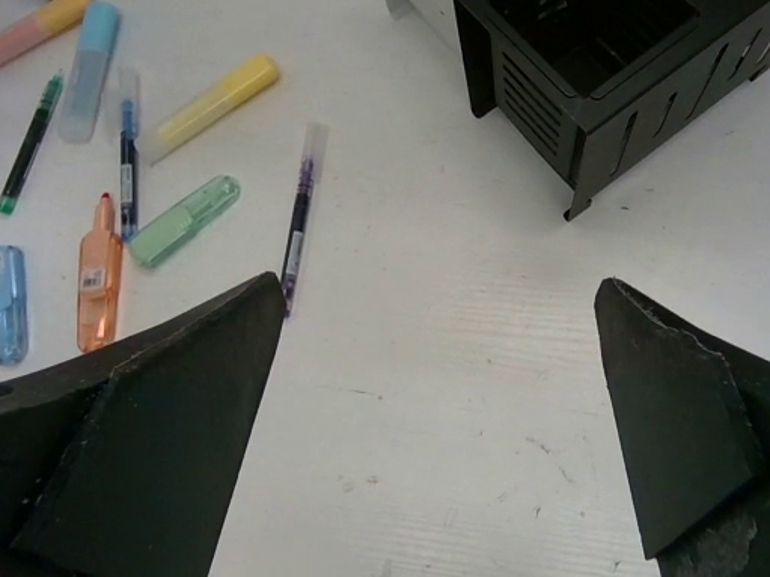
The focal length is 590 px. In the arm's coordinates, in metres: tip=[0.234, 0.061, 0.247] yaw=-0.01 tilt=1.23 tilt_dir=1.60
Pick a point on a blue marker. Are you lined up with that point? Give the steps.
Blue marker: pixel (2, 264)
Going straight down, the gripper lands at: (494, 376)
Offset right in the image ≈ -0.346 m
Offset up in the image ≈ 0.077 m
Image right, in the arm's axes = (cos(yaw), sin(yaw)) = (cos(-0.01), sin(-0.01)) = (1.000, -0.010)
Image up, in the arm's axes = (-sin(yaw), cos(yaw)) = (0.010, 1.000)
Move = offset right × image right + offset up × image up = -0.346 × (1.000, -0.010) + 0.077 × (0.010, 1.000) = (-0.345, 0.080) m
Goal = tip + move = (0.234, 0.061) + (-0.345, 0.080) = (-0.111, 0.141) m
Length of the move = √((-0.345)² + 0.080²) = 0.354 m
Lined up (within 0.02 m)? 0.354 ≥ 0.02, so no
